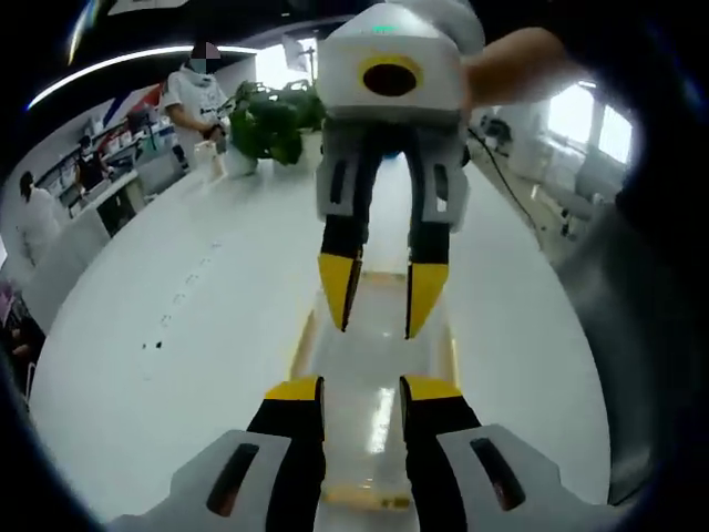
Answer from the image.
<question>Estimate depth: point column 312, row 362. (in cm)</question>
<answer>Approximately 21.7 cm.</answer>
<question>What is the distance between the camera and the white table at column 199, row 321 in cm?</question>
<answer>Looks like 24.6 cm.</answer>
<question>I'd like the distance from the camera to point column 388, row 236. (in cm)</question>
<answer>Somewhere near 37.2 cm.</answer>
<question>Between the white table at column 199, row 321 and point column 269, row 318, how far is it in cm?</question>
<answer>Around 10.3 cm, point to point.</answer>
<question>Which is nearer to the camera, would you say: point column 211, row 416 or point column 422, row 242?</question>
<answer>Going with point column 422, row 242.</answer>
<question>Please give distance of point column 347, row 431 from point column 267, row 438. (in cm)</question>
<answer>About 14.1 cm apart.</answer>
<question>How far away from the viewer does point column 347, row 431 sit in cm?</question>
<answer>It's roughly 16.6 cm from the lens.</answer>
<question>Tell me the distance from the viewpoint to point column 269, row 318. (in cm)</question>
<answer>Roughly 25.6 cm from the viewpoint.</answer>
